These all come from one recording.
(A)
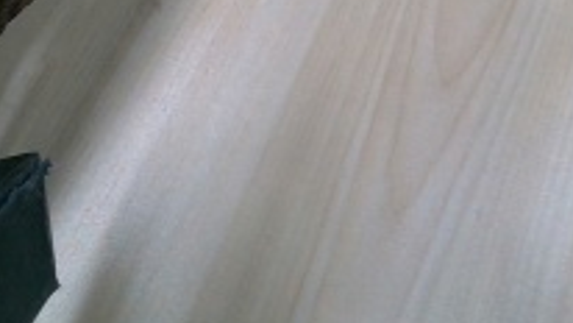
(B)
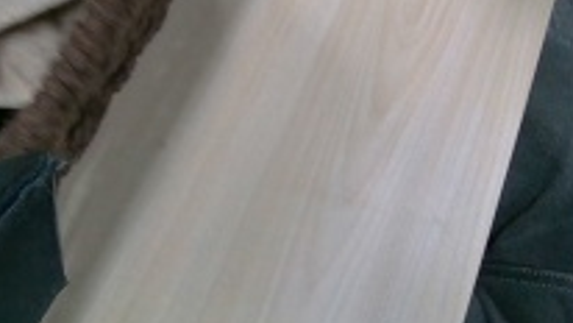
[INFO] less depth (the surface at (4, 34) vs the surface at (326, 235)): the surface at (4, 34)
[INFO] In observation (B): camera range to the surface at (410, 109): 279 mm
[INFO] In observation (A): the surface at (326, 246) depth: 147 mm
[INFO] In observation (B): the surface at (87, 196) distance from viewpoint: 219 mm
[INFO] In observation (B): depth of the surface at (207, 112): 242 mm
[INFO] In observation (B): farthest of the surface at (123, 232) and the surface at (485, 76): the surface at (485, 76)
